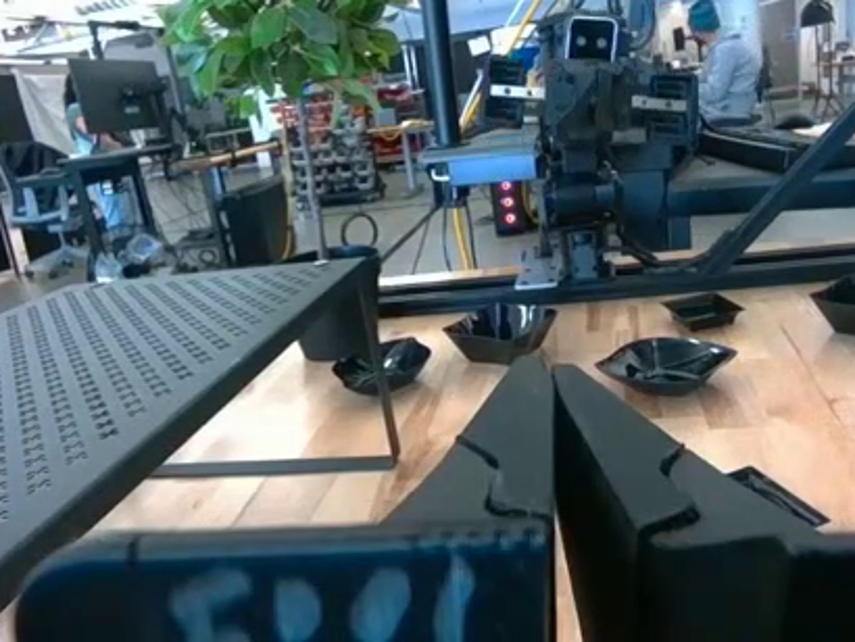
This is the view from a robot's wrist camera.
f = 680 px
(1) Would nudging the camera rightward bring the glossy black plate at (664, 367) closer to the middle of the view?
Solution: yes
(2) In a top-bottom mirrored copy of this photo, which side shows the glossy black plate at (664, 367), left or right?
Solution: right
